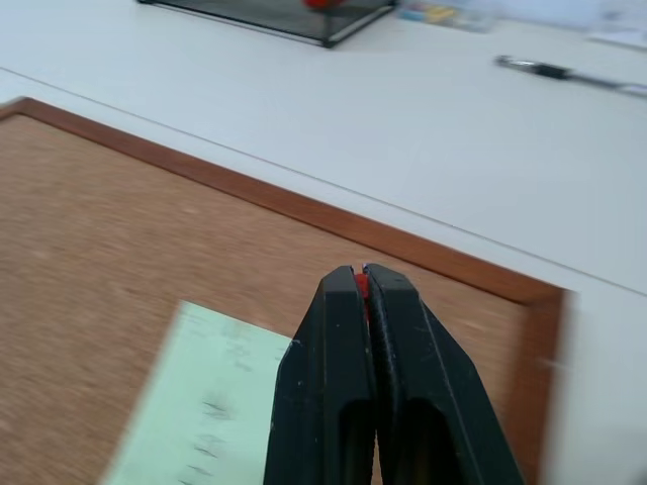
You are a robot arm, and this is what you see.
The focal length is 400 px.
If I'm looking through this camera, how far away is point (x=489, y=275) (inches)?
~7.3 inches
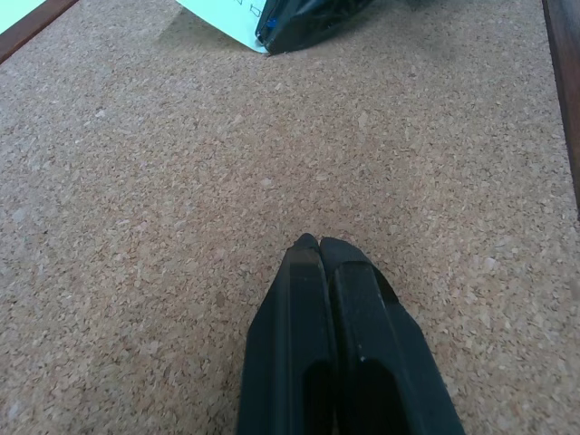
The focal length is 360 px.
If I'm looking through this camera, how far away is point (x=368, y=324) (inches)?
~2.5 inches
